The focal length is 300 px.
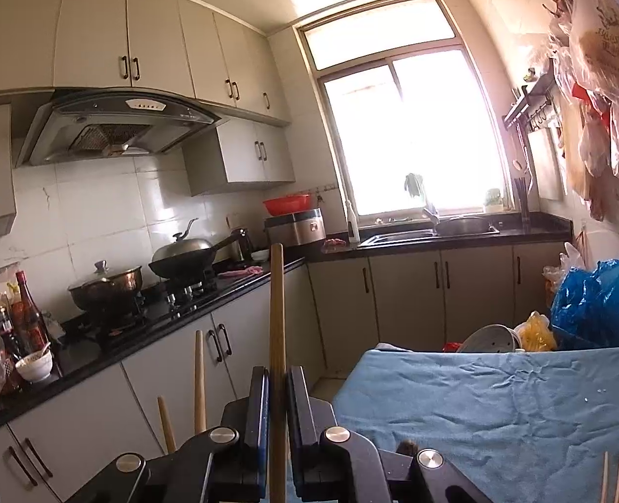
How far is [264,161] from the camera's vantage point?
6.124 feet

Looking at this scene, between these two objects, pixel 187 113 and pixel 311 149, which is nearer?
pixel 187 113

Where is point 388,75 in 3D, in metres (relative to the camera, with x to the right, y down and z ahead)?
(0.585, -1.256, 1.832)

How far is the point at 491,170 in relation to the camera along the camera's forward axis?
1639mm

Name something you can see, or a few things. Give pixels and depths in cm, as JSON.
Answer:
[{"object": "blue cloth", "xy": [499, 415], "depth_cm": 30.7}]

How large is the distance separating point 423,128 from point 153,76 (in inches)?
63.02

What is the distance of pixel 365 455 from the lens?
0.210 ft

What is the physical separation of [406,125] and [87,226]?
1.94m

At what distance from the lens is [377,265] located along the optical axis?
4.867 ft

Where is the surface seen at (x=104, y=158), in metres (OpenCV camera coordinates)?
(-0.961, -0.496, 1.172)

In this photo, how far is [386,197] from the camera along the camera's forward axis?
6.667ft

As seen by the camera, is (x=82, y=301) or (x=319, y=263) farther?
(x=319, y=263)

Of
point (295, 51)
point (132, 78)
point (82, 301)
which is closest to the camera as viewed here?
point (82, 301)

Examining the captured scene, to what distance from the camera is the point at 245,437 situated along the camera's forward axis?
72 millimetres

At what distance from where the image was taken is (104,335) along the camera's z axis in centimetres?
78.9

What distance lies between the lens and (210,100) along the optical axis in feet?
4.48

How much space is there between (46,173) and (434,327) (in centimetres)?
195.0

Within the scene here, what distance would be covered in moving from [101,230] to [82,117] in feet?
1.90
